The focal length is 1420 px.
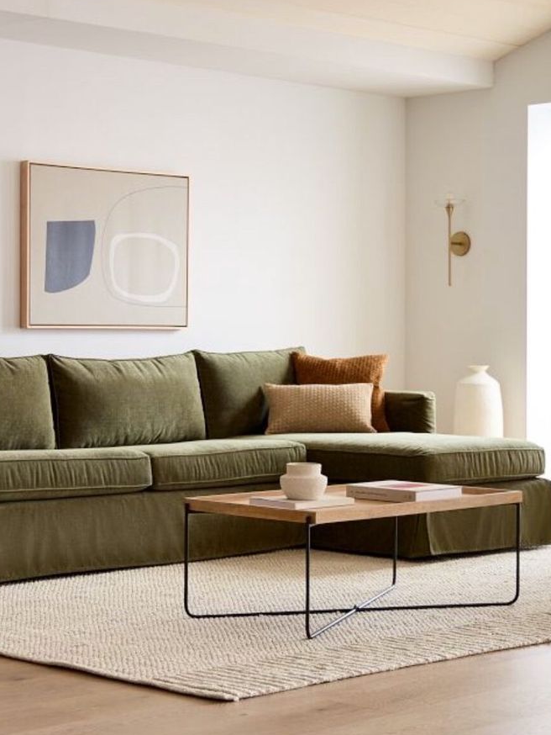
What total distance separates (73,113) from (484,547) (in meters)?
2.63

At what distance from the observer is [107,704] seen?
3272mm

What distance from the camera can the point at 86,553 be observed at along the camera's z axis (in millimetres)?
5195

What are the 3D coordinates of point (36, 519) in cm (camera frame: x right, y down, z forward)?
(-85, 54, 506)

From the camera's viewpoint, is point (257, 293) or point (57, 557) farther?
point (257, 293)

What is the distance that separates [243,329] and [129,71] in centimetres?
137

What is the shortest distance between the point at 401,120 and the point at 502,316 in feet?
4.06

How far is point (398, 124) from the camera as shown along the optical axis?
7.71m

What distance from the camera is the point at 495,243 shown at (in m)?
7.38

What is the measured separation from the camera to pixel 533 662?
3727mm

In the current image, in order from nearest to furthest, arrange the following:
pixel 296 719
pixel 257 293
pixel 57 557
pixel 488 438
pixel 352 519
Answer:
pixel 296 719 < pixel 352 519 < pixel 57 557 < pixel 488 438 < pixel 257 293

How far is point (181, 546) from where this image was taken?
5.46 m

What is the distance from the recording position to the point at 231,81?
6.95m

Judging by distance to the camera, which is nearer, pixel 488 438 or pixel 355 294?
pixel 488 438

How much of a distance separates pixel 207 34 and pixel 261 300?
4.83 ft

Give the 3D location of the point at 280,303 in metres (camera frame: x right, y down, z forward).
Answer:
(0.02, -0.33, 7.20)

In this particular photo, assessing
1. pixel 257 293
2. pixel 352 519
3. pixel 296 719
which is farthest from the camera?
pixel 257 293

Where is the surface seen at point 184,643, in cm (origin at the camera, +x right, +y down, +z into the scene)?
(-25, 76, 393)

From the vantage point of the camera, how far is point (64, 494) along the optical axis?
5.14m

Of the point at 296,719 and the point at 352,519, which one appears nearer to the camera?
the point at 296,719

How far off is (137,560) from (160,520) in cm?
19

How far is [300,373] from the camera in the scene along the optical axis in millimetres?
6697

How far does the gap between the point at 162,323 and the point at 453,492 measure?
250 centimetres
